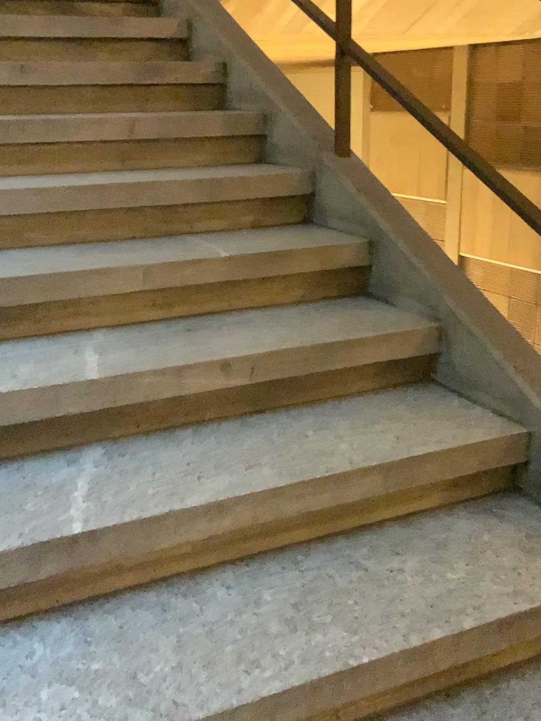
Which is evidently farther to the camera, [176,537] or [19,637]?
[176,537]

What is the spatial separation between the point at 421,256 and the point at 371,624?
102 centimetres

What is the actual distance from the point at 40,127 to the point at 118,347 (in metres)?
0.97

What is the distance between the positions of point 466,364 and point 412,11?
9.19 feet

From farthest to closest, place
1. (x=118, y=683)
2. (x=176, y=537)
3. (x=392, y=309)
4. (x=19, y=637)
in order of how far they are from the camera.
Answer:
1. (x=392, y=309)
2. (x=176, y=537)
3. (x=19, y=637)
4. (x=118, y=683)

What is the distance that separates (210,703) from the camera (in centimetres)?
128

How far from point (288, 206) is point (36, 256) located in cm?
79

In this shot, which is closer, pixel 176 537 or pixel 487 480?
pixel 176 537

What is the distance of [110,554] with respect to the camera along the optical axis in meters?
1.50

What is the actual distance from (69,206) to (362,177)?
80 centimetres

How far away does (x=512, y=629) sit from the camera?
4.97 ft

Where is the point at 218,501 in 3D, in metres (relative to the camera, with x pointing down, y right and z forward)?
(0.25, -0.09, 1.57)

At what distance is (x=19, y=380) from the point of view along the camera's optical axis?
5.58 feet

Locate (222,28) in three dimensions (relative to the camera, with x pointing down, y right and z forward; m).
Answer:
(-1.17, -0.17, 3.10)

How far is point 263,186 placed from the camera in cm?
251

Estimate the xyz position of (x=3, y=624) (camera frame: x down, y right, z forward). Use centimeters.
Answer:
(43, -44, 145)

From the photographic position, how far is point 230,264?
7.08 feet

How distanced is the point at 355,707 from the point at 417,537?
39 cm

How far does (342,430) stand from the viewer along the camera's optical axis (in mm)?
1840

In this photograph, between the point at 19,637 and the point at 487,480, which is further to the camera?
the point at 487,480

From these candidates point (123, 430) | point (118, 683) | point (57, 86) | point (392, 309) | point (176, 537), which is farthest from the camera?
point (57, 86)

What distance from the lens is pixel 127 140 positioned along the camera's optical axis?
2.62 metres

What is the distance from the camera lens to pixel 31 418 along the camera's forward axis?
1.72 metres
